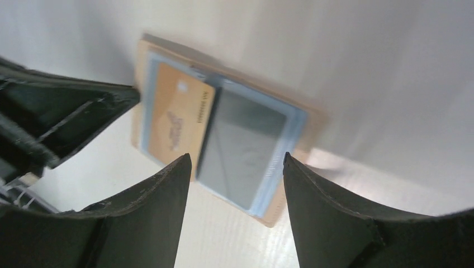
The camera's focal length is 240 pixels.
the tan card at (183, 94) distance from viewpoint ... 18.3cm
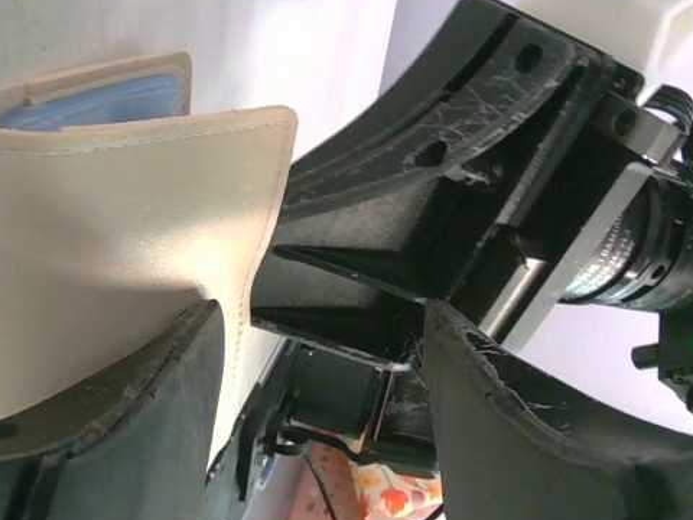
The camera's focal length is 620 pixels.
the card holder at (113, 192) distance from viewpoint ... 10.8cm
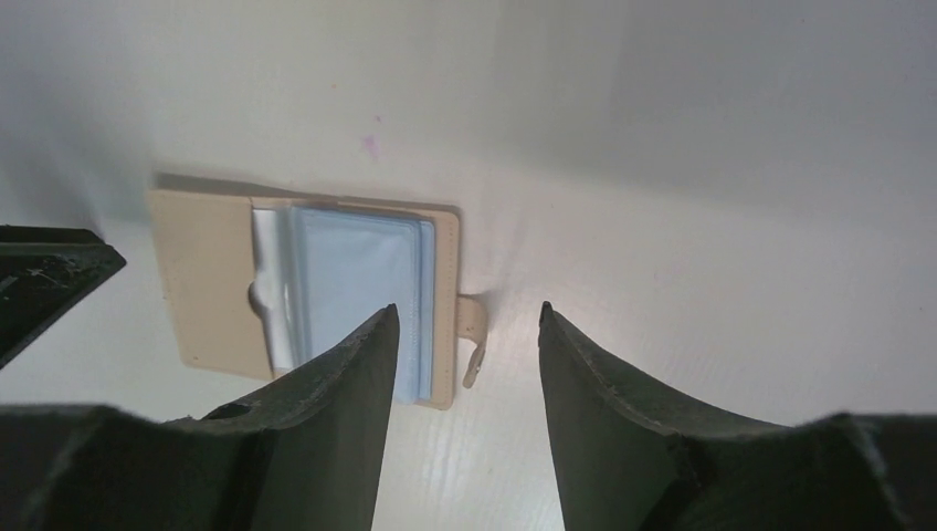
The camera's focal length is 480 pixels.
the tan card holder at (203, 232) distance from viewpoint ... 24.1cm
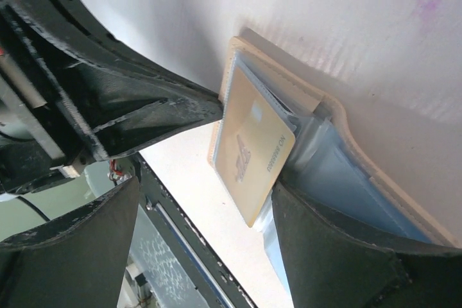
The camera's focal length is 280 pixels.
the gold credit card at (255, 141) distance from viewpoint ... 14.6cm
